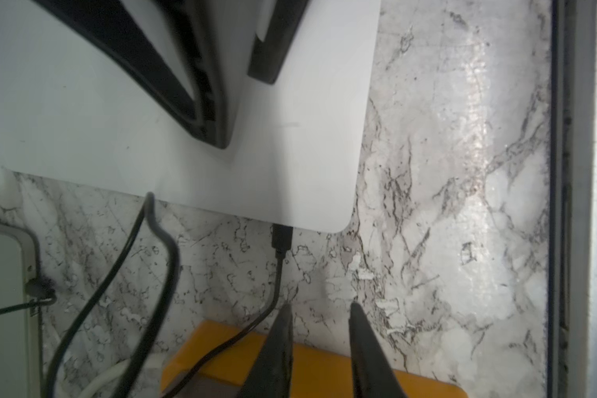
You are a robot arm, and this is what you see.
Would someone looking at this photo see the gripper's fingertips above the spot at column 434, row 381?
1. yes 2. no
1
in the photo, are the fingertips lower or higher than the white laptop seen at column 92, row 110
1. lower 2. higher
1
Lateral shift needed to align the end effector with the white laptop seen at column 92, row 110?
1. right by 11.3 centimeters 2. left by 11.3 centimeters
2
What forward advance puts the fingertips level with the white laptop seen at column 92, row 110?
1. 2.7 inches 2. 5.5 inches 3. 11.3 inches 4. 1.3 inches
1
